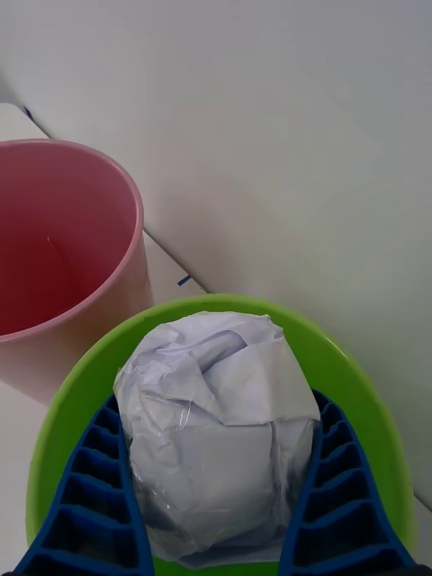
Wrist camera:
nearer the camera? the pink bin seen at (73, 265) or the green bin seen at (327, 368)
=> the green bin
